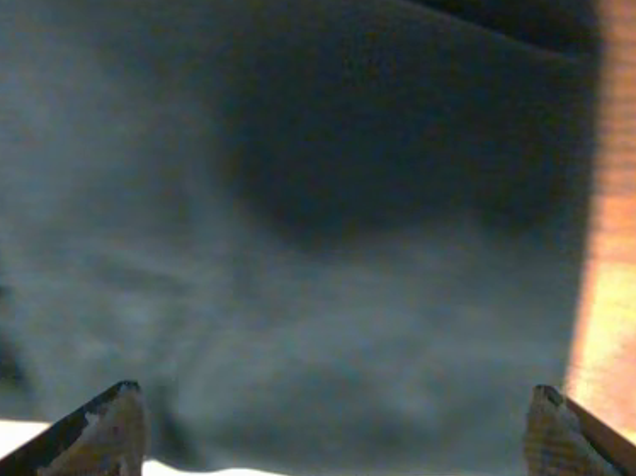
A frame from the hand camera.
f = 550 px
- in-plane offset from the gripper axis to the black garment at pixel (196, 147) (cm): left 4, up 3
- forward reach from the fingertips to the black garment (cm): 8
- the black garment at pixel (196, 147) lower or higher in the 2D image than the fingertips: higher
